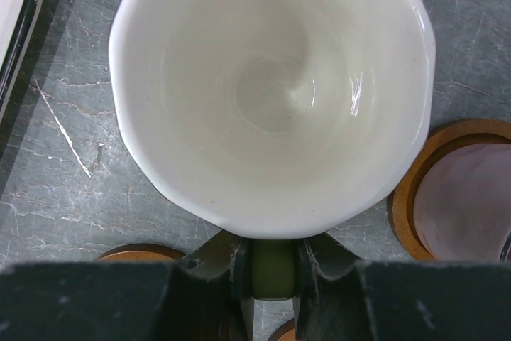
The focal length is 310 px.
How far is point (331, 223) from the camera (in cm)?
8.6
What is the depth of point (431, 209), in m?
0.18
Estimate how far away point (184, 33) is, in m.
0.09
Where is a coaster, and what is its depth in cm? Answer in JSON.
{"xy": [138, 252], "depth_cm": 20.6}
